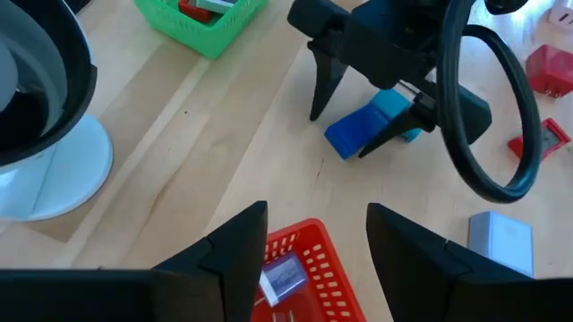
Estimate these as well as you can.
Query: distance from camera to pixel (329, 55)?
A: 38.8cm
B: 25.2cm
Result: B
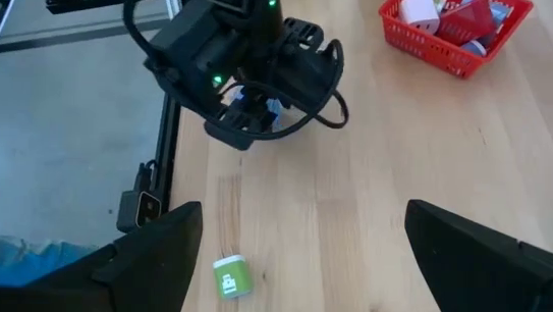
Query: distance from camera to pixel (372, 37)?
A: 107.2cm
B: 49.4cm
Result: B
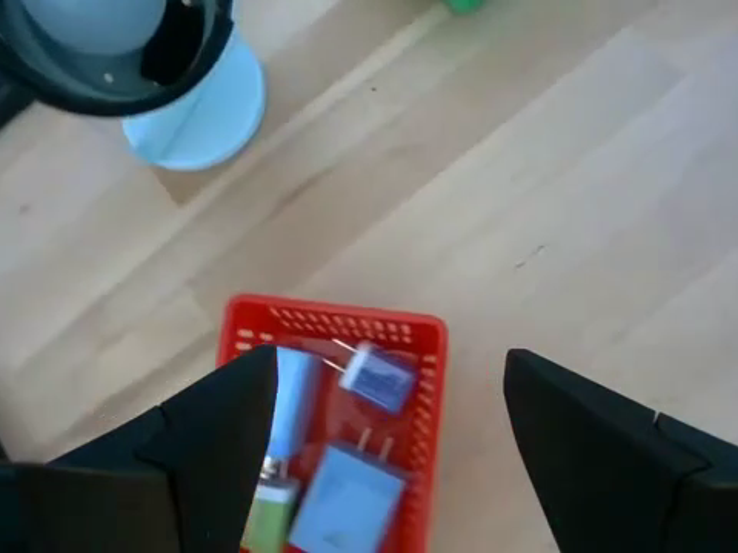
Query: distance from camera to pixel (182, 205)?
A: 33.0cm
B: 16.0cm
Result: A
